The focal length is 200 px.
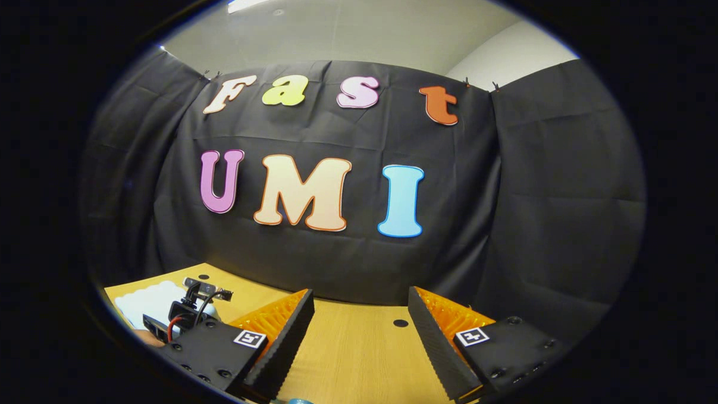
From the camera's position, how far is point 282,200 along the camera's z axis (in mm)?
737

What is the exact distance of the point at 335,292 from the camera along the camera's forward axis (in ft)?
2.426

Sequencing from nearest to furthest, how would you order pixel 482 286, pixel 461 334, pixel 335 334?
pixel 461 334 → pixel 335 334 → pixel 482 286

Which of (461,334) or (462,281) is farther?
(462,281)

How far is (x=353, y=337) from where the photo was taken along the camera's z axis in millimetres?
493

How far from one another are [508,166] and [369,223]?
708 millimetres

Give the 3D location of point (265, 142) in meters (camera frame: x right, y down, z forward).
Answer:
(-0.425, -0.307, 0.751)

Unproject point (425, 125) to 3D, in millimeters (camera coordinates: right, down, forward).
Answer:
(300, -398, 775)

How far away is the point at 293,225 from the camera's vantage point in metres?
0.736

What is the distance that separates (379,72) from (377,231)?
94.1cm

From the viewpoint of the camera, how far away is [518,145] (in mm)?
605

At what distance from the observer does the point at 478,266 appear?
730 mm

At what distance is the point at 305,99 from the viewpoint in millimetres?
791

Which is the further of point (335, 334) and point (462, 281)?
point (462, 281)

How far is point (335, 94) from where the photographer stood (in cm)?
80.3

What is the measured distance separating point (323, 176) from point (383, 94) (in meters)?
0.547

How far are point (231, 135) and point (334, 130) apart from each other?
52.4 centimetres

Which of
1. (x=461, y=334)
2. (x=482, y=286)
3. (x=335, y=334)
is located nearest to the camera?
(x=461, y=334)

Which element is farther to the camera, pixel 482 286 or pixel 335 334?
pixel 482 286

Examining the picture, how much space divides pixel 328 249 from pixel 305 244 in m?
0.097

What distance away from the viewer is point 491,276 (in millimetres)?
665

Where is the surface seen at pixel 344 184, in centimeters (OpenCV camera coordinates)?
(-6.0, -7.9, 76.6)

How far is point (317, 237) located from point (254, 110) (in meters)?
0.783
